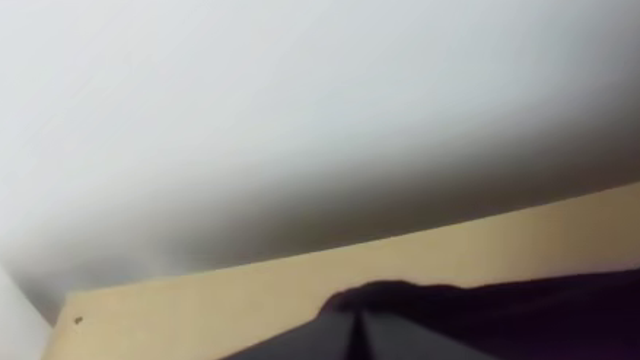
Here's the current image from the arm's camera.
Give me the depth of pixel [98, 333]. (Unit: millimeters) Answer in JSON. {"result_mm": 293}
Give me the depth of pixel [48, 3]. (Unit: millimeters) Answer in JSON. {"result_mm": 424}
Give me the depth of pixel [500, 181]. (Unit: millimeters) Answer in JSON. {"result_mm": 492}
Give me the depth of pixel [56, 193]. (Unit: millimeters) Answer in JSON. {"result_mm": 580}
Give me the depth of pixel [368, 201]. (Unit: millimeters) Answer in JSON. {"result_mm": 528}
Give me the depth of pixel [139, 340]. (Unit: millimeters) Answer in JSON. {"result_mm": 277}
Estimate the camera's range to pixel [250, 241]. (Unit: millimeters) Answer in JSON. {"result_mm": 583}
